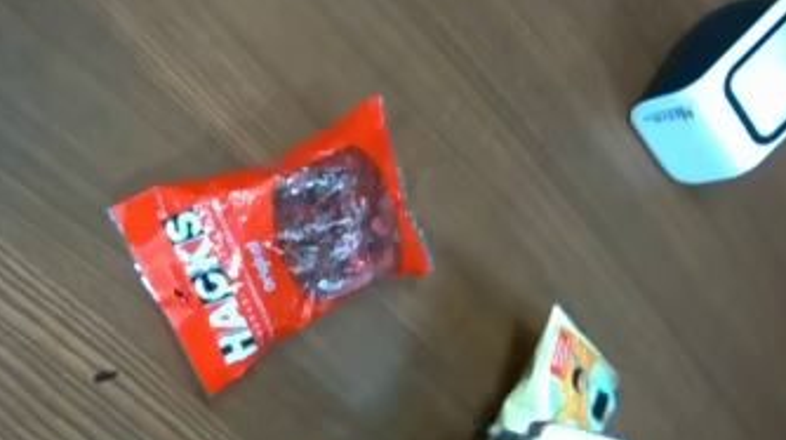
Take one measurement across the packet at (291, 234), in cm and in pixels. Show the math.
Actual size ≈ 15.5 cm
Edges: (159, 301), (401, 180)
Size in the image = √((401 - 159)² + (301 - 180)²) = 271 px
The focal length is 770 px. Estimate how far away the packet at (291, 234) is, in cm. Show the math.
Depth = focal length · actual size / size in the image = 770 · 15.5 / 271 = 44.0 cm
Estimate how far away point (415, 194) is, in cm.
48.9
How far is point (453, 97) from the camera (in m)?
0.495
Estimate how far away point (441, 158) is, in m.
0.496
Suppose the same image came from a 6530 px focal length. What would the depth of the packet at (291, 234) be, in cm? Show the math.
Depth = focal length · actual size / size in the image = 6530 · 15.5 / 271 = 373.5 cm
